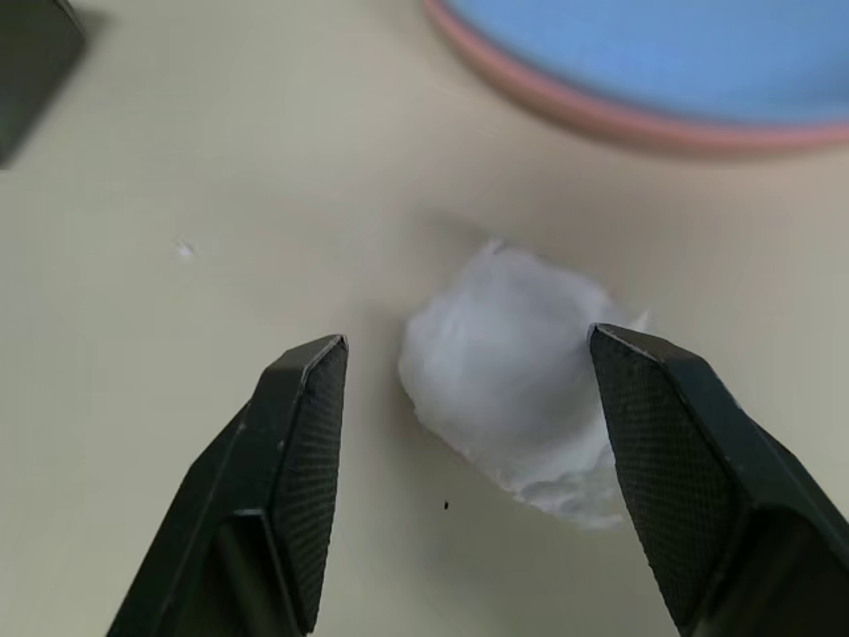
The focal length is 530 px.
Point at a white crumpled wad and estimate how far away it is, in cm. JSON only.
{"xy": [524, 384], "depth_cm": 9.9}
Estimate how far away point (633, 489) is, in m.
0.08
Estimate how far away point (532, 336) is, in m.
0.10
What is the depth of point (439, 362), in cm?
10.1
